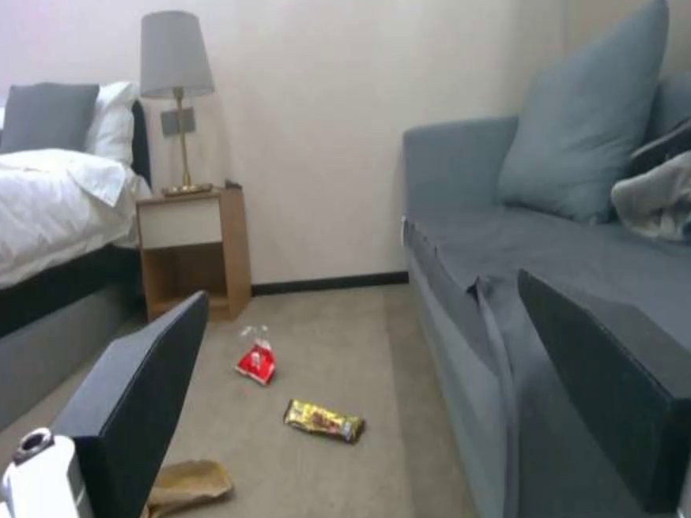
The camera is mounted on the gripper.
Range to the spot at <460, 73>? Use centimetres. That's 186.5 cm.
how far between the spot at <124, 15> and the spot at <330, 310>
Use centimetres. It's about 151.3 cm.
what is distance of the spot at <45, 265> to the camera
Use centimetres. Roughly 120.9 cm.
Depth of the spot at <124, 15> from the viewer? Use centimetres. Approximately 188.1 cm.
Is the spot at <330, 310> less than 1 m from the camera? No
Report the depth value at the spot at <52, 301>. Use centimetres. Roughly 129.4 cm.
